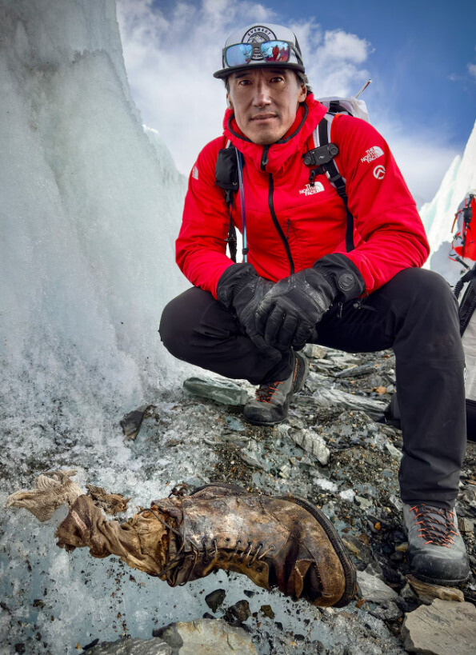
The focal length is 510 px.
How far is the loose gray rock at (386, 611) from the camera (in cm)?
76.1
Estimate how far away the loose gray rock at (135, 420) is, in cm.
108.0
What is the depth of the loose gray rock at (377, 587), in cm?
79.0
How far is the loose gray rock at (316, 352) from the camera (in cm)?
186.9
